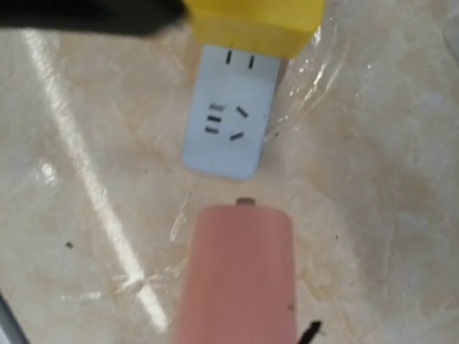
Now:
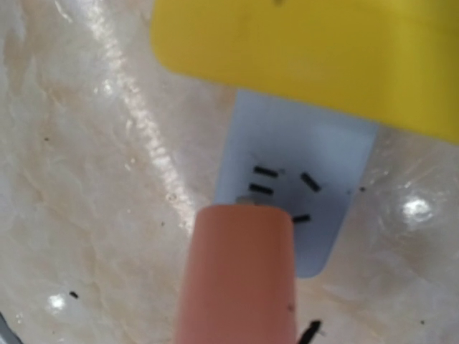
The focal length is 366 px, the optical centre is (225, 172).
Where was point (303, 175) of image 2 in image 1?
[238, 108]
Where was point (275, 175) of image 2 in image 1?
[222, 109]
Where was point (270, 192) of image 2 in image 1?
[219, 121]
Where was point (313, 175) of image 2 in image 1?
[243, 107]
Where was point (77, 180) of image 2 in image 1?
[85, 143]
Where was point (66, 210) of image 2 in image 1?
[73, 168]
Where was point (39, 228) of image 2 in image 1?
[48, 187]
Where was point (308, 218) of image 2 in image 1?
[242, 134]
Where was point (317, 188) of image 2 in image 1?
[246, 115]
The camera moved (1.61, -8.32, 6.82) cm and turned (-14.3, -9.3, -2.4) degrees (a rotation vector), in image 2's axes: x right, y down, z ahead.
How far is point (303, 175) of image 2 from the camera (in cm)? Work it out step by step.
In image 1: (238, 108)
Lens distortion: small
Corrected for the turn = (238, 108) rotated by (14.3, 9.3, 2.4) degrees = (307, 7)
Shift in y = 7 - 175 = -168 px
Pixels from centre = 7 - 172 = -165 px
Depth = (focal length × move down - pixels from centre × move ahead) / shift = (366 × (-8.32) - (-165) × 6.82) / (-168) = (-3045.12 - (-1125.3)) / (-168) = -1919.82 / (-168) = 11.4 cm
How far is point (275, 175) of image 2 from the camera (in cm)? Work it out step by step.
In image 1: (222, 109)
Lens distortion: small
Corrected for the turn = (222, 109) rotated by (14.3, 9.3, 2.4) degrees = (289, 8)
Shift in y = 8 - 175 = -167 px
Pixels from centre = 8 - 172 = -164 px
Depth = (focal length × move down - pixels from centre × move ahead) / shift = (366 × (-8.32) - (-164) × 6.82) / (-167) = (-3045.12 - (-1118.48)) / (-167) = -1926.64 / (-167) = 11.5 cm
